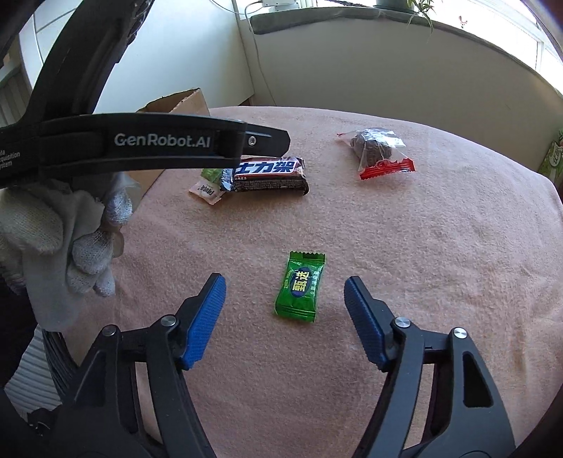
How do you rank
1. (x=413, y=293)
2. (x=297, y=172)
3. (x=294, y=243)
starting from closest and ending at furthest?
(x=413, y=293)
(x=294, y=243)
(x=297, y=172)

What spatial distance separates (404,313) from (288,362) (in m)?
0.076

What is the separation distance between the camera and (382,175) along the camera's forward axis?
0.187 m

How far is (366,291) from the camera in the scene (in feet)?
0.310

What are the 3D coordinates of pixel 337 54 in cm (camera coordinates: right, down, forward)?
(16.8, -50.4, 49.4)

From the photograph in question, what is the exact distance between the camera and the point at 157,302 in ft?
0.459

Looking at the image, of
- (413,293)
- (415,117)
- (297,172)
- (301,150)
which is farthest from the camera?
(415,117)

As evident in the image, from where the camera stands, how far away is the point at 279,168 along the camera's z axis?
0.598ft

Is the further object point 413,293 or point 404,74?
point 404,74

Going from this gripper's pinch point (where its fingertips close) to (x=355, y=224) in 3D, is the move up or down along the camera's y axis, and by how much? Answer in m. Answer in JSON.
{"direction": "up", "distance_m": 0.035}

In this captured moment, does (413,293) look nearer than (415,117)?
Yes

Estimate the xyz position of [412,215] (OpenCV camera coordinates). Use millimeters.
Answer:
(106, -5, 154)

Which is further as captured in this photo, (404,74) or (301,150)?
(404,74)

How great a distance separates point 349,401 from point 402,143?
207mm

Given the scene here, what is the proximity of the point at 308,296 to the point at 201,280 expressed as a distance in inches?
3.14

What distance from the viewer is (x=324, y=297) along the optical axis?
0.130 metres

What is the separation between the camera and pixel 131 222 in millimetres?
203

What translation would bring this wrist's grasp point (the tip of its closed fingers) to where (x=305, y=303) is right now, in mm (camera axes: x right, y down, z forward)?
(13, 12, -7)

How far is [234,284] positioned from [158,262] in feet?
0.249

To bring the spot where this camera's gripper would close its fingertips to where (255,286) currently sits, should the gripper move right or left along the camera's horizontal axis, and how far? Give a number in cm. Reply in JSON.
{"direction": "left", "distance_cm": 1.9}

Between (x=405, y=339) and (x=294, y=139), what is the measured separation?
23.2 cm

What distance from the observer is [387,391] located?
0.042 metres

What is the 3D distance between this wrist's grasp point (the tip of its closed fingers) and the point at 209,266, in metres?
0.062

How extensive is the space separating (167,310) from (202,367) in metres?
0.051

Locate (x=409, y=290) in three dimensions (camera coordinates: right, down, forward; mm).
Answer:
(83, 45, 119)

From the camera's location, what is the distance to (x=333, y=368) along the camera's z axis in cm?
10.0

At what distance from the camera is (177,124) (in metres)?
0.063
